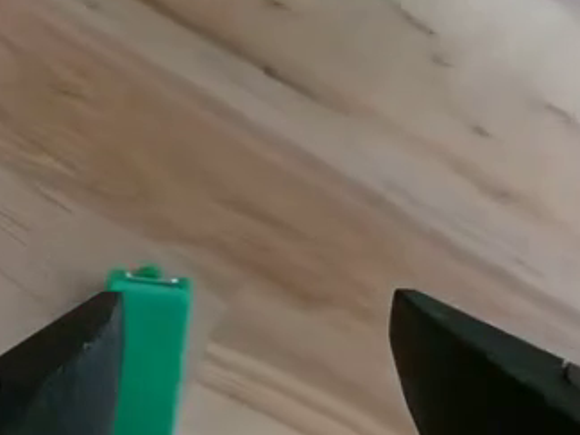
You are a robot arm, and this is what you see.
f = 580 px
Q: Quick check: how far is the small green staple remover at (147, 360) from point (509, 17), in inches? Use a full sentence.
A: Between the small green staple remover at (147, 360) and point (509, 17), the distance is 4.4 inches.
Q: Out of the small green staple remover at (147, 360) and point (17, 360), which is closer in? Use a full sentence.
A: Between the small green staple remover at (147, 360) and point (17, 360), the one that comes first in depth is point (17, 360).
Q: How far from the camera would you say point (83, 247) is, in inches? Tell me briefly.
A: The picture puts point (83, 247) at a depth of 4.9 inches.
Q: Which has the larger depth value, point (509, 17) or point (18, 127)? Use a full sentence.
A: Checking point (509, 17) against point (18, 127), the farther from the camera turns out to be point (509, 17).
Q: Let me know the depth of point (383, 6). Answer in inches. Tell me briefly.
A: The z-distance from the camera to point (383, 6) is 5.2 inches.
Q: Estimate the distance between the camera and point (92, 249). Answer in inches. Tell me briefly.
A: Point (92, 249) sits 4.9 inches from the camera.
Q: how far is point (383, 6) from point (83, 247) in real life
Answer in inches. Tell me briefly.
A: The Euclidean distance from point (83, 247) to point (383, 6) measures 3.4 inches.
